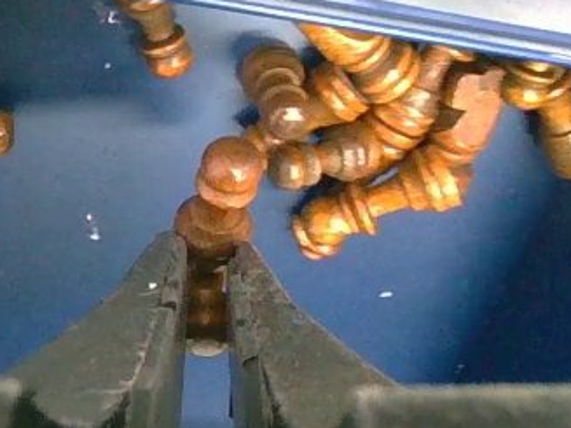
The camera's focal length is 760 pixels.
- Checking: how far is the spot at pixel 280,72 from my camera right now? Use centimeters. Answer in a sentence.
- The camera is separated from the spot at pixel 280,72 by 18.1 centimeters.
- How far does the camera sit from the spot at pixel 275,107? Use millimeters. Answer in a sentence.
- The estimated depth of the spot at pixel 275,107 from the camera is 172 millimeters.
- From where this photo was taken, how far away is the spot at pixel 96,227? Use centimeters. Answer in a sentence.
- In this image, the depth of the spot at pixel 96,227 is roughly 21.1 centimeters.
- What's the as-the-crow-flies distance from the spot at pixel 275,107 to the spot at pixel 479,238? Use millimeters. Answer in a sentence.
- A straight line from the spot at pixel 275,107 to the spot at pixel 479,238 would be 98 millimeters long.
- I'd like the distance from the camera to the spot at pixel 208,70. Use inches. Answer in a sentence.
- The estimated depth of the spot at pixel 208,70 from the camera is 7.4 inches.
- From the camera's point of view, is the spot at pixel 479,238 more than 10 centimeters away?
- yep
